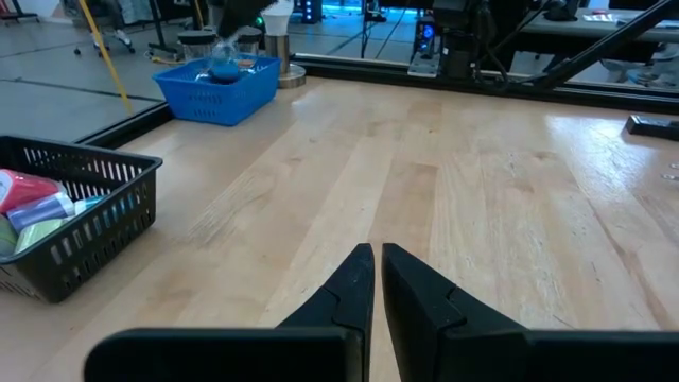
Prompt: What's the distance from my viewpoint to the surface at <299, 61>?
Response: 665 mm

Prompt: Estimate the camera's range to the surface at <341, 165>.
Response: 363 mm

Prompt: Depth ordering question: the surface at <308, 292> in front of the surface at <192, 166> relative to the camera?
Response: Yes

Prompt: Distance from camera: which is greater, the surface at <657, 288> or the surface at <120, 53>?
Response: The surface at <120, 53>

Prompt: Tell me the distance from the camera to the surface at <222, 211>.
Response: 288 mm

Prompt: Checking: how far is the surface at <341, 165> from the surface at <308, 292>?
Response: 172 mm

